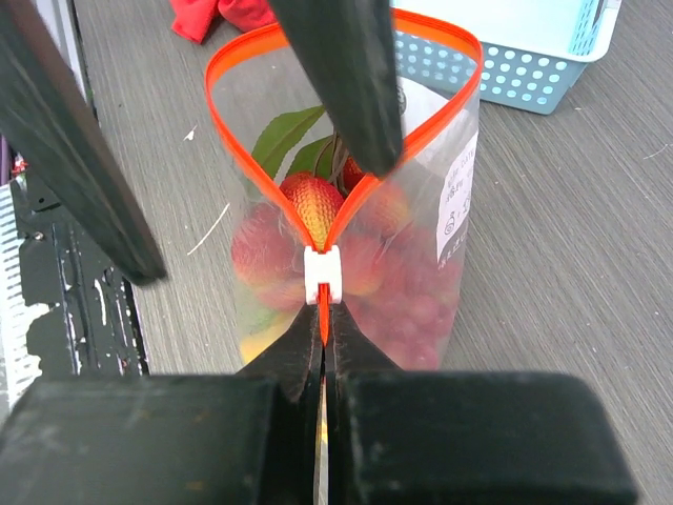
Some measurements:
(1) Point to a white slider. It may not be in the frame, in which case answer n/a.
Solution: column 324, row 276
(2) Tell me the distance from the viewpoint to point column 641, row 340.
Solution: 13.5 inches
